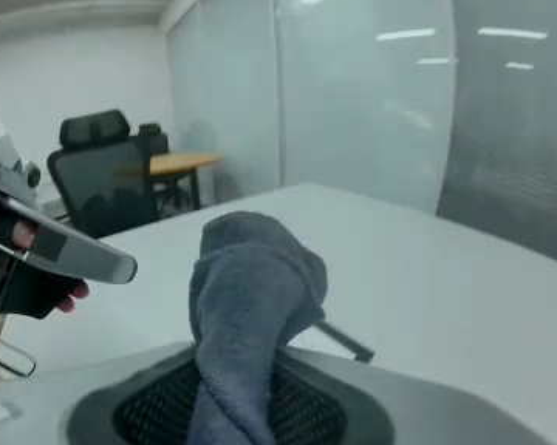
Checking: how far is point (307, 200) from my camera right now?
Around 0.77 m
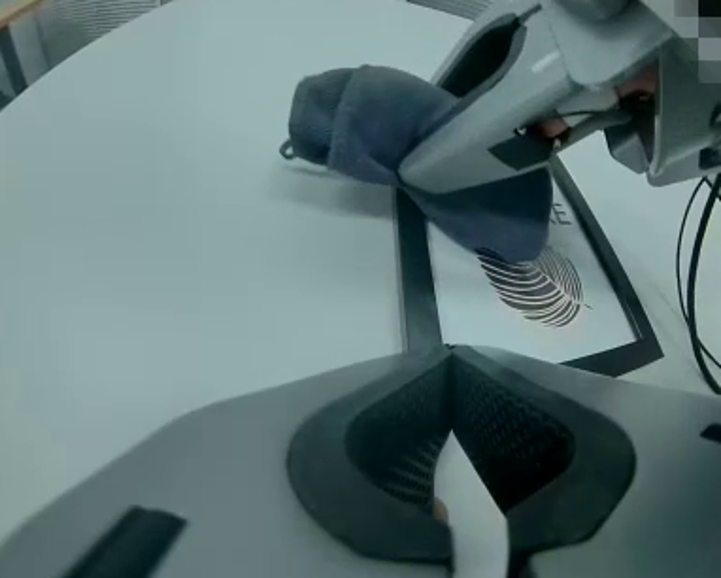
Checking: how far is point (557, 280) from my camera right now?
Around 0.14 m
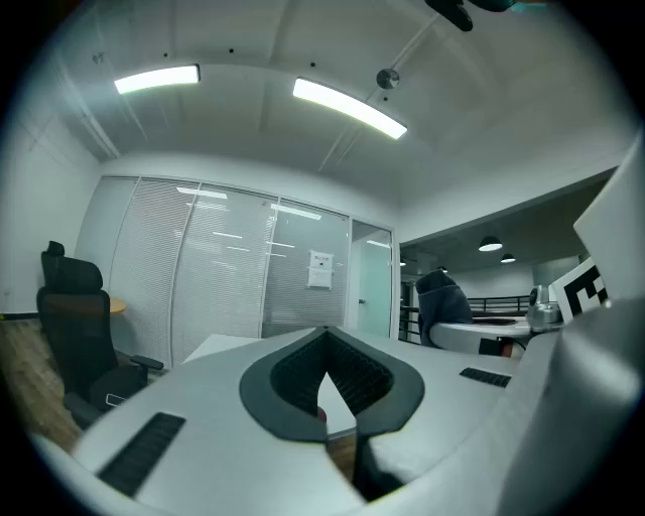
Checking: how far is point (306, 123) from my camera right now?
Around 2.11 m
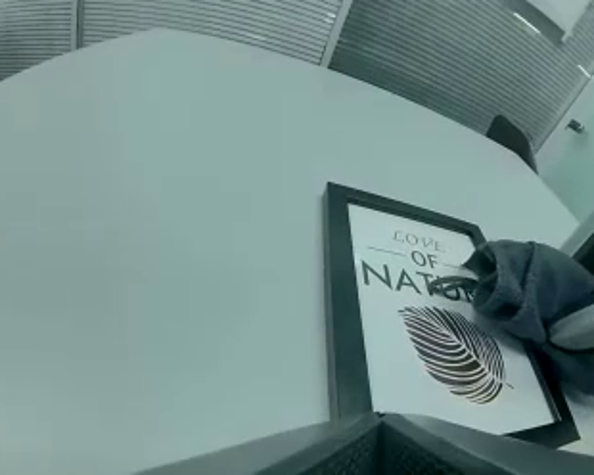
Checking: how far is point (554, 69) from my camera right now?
Around 0.91 m
